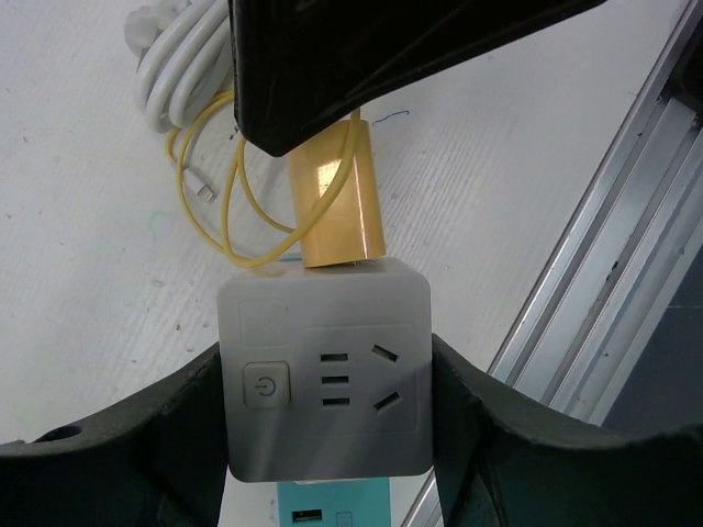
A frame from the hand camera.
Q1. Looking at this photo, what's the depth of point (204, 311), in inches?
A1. About 10.1 in

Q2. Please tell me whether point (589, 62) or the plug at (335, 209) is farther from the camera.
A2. Point (589, 62)

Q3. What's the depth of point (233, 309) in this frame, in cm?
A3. About 11.6 cm

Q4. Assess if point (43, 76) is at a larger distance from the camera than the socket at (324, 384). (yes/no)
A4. Yes

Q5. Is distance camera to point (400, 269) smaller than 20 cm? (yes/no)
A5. Yes

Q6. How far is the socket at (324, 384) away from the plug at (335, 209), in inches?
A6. About 2.0 in

